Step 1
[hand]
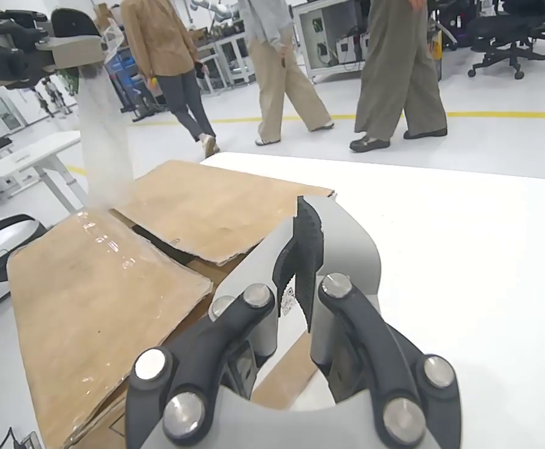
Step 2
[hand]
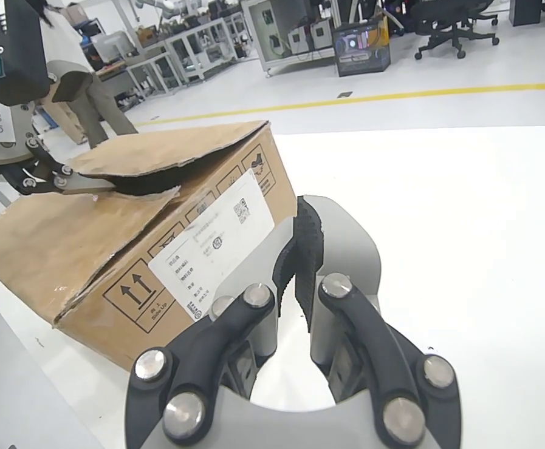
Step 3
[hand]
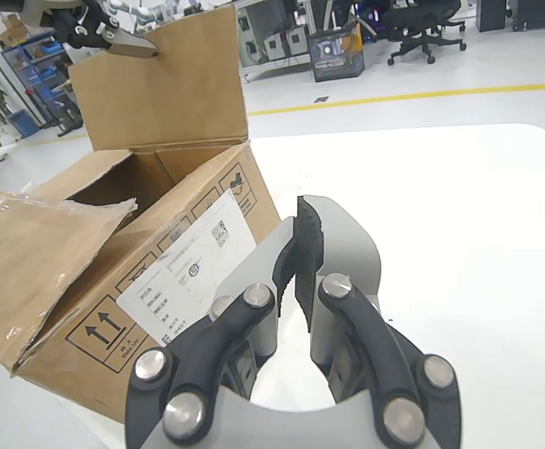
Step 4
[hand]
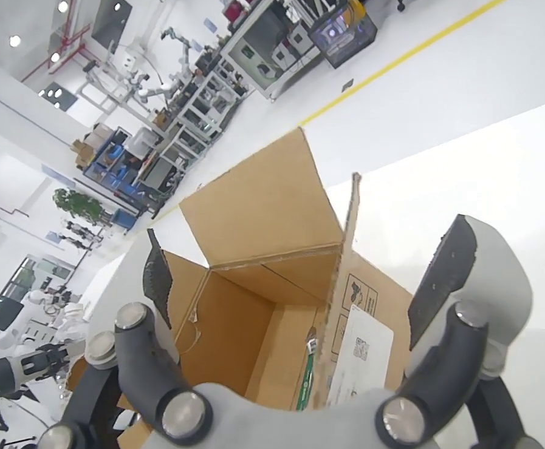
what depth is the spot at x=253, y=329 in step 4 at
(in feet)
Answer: 1.8 ft.
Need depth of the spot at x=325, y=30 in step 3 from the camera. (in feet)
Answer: 8.5 ft.
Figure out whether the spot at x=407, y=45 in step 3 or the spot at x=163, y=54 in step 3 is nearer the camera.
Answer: The spot at x=163, y=54 in step 3.
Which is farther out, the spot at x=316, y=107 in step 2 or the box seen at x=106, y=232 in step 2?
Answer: The spot at x=316, y=107 in step 2.
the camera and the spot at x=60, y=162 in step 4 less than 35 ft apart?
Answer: Yes.
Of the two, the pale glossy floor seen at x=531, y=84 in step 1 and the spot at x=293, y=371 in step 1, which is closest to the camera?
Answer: The spot at x=293, y=371 in step 1.
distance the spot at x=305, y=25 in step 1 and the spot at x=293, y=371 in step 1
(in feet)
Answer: 12.6 ft.
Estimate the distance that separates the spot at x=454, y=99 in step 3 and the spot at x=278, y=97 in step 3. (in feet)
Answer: 5.3 ft.
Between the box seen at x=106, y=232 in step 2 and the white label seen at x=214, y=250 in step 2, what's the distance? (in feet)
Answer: 0.3 ft.
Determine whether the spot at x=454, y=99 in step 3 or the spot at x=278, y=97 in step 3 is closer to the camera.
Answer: The spot at x=454, y=99 in step 3.
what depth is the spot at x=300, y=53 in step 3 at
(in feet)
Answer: 10.3 ft.
